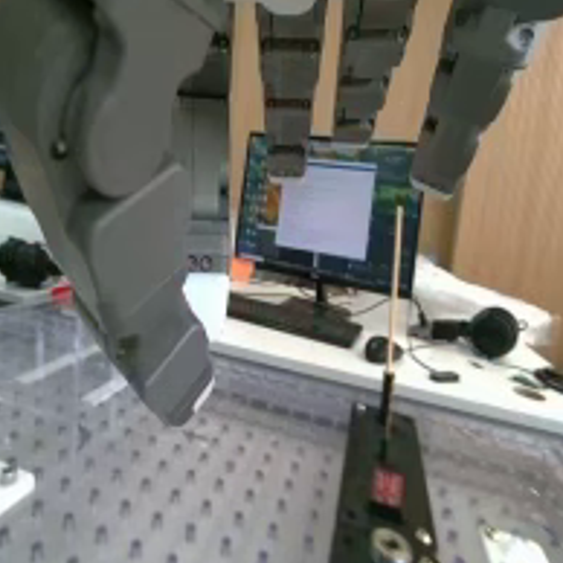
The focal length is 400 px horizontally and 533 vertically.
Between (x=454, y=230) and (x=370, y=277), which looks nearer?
(x=370, y=277)

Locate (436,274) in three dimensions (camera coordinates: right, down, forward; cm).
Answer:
(44.6, -1.6, 115.3)

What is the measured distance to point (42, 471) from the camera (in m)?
0.295

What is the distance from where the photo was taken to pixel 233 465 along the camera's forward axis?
340 mm

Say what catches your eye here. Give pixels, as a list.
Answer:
- thin wooden stick (396, 291)

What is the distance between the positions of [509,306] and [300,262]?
595mm

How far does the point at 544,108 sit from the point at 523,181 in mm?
328

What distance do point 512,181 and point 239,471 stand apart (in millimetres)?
2572

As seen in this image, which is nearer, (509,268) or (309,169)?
(309,169)

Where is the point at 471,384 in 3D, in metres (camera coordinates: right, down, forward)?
(0.399, 0.163, 0.841)

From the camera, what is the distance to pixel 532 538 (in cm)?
30.6

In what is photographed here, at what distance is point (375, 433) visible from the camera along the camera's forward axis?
0.404 metres

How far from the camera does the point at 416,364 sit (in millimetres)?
924

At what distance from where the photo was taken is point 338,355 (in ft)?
2.942

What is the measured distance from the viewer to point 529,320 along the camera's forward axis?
1.076 metres

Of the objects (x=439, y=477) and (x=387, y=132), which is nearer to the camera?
(x=439, y=477)

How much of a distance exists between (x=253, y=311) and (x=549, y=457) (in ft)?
2.431

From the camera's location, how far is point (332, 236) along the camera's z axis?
1.173 metres
